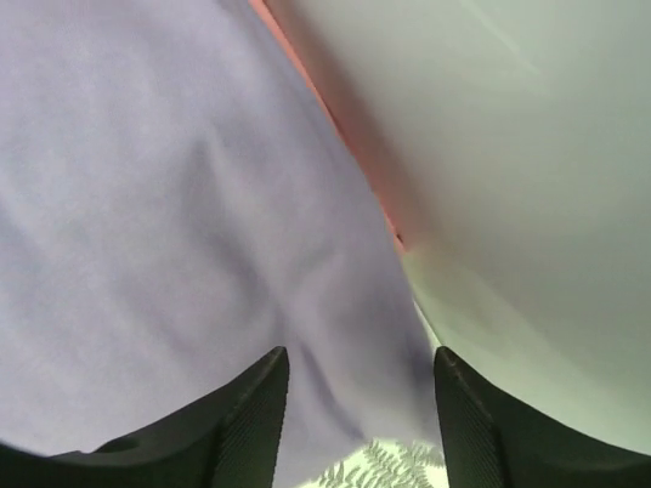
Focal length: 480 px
Query: Am I, at my fingertips, closer than 20cm to the cloth near (182, 221)?
Result: yes
